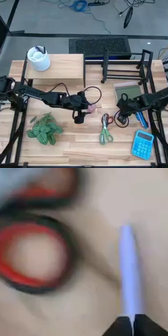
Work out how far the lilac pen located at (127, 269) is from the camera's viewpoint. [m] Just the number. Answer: 0.136
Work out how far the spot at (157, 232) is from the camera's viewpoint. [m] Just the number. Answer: 0.134
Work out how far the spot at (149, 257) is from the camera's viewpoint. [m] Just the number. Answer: 0.134
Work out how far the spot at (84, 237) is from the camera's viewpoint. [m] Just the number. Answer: 0.146
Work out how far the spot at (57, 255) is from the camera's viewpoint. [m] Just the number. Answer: 0.150
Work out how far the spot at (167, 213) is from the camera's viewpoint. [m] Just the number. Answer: 0.132
